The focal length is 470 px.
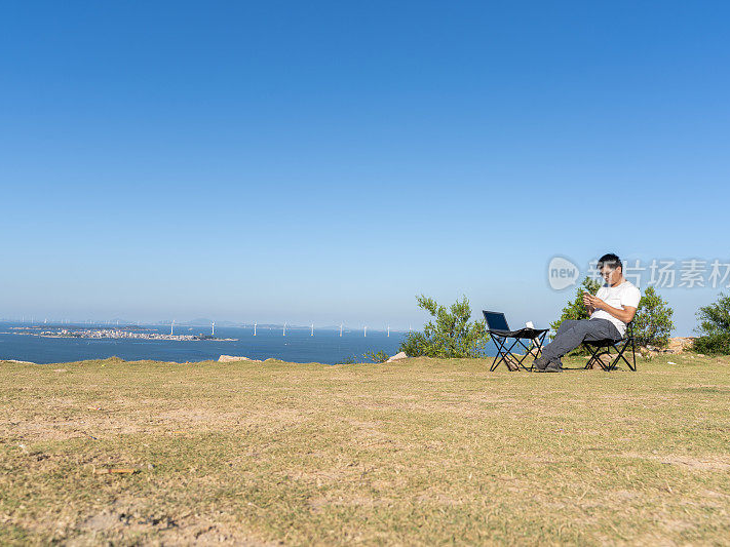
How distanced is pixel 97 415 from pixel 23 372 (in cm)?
436

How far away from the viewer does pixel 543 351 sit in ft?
24.1

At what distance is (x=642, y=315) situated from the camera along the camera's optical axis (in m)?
12.5

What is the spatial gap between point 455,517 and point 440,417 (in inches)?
69.9

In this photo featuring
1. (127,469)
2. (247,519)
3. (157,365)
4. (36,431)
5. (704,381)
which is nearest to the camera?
(247,519)

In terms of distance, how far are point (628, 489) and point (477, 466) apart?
1.99ft

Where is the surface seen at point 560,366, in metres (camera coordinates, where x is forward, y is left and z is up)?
(7.33, -3.02, -1.45)

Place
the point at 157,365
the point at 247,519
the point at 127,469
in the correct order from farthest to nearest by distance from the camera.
the point at 157,365 > the point at 127,469 > the point at 247,519

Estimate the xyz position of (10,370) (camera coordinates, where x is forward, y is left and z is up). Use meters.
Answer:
(6.64, 4.95, -1.37)

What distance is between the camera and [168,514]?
1.60 metres

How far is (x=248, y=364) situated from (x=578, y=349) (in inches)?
292

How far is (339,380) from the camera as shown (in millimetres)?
6034

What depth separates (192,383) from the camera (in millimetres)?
5470

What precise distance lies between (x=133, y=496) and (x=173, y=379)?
4496 mm

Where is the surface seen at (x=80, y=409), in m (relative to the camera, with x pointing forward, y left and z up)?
(3.42, 2.05, -0.99)

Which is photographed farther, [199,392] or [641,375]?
[641,375]

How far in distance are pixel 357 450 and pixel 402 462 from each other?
0.29m

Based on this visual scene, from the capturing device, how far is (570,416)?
3419mm

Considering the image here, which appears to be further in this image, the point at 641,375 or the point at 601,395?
the point at 641,375

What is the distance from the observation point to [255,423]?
3.08m

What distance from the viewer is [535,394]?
4.63 metres

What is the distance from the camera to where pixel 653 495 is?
184 cm
